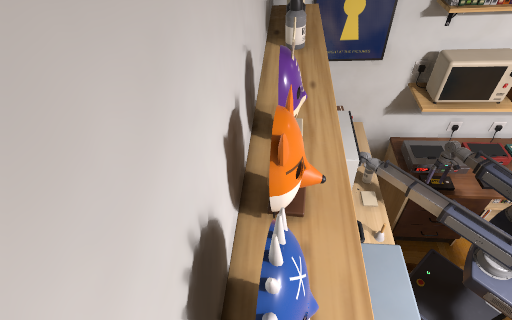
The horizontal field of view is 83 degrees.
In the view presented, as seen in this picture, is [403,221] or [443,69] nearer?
[443,69]

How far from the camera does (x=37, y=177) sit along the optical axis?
0.120m

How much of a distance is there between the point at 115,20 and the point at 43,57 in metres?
0.063

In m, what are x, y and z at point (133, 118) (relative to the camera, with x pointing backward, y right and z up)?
(-0.193, -0.082, 0.028)

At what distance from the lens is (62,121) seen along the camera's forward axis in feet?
0.436

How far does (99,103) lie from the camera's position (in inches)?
6.23

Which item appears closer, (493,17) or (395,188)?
(493,17)

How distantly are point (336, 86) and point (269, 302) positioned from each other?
6.237 ft

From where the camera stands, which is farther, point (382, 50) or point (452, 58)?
point (382, 50)

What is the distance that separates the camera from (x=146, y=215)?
214 mm

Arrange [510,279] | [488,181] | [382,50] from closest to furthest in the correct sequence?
[510,279] < [488,181] < [382,50]

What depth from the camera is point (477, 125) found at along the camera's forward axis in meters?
2.097

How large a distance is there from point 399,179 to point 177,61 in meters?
1.425

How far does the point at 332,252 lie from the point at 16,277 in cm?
49.4

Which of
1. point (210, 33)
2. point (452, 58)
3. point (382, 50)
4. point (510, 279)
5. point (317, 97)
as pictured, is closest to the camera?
point (210, 33)

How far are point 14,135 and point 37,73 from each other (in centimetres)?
2.8

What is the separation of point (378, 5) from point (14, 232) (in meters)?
1.887

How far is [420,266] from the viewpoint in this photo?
1958 millimetres

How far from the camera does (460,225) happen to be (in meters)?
1.252

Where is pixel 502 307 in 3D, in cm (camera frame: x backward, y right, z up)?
(-117.5, 100.0, -59.8)

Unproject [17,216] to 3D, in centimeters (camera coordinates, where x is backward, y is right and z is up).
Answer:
(-11.2, -9.2, -2.2)

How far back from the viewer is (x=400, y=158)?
2.075 metres

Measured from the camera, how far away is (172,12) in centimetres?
25.3
